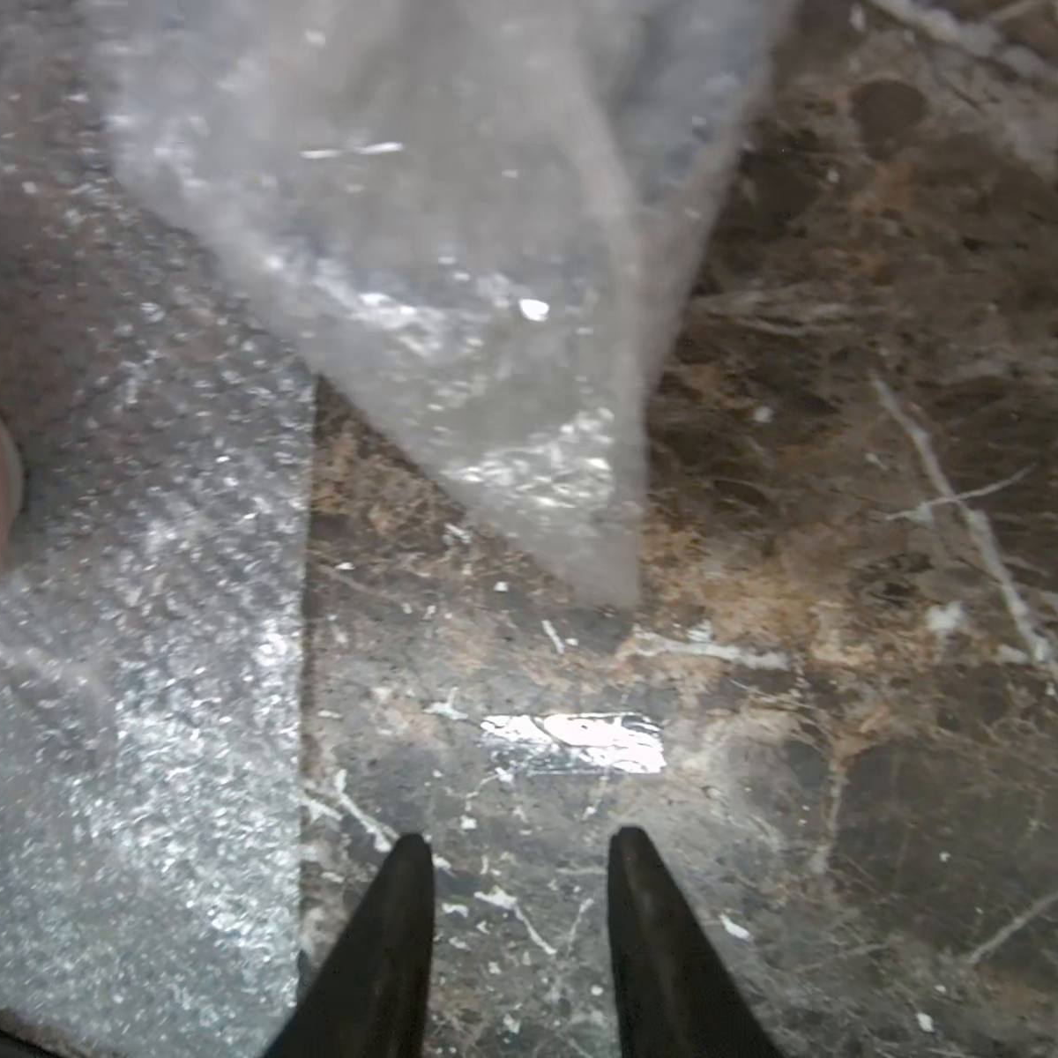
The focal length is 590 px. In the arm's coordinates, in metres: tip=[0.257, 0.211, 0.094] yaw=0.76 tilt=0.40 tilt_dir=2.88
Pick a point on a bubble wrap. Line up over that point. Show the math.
Bubble wrap: at (20, 835)
Going straight down, the gripper lands at: (583, 672)
Error right in the picture ~ -0.219 m
Error up in the picture ~ -0.081 m
Picture right, in the arm's axes = (cos(yaw), sin(yaw)) = (cos(0.76), sin(0.76)) = (0.725, 0.689)
Picture up, in the arm's axes = (-sin(yaw), cos(yaw)) = (-0.689, 0.725)
Move = error right * picture right + error up * picture up = -0.219 * (0.725, 0.689) + (-0.081) * (-0.689, 0.725) = (-0.103, -0.210) m
Goal = tip + move = (0.257, 0.211) + (-0.103, -0.210) = (0.154, 0.001) m
Distance to move = sqrt((-0.103)**2 + (-0.210)**2) = 0.234 m
Already lined up (within 0.02 m)? 0.234 >= 0.02, so no
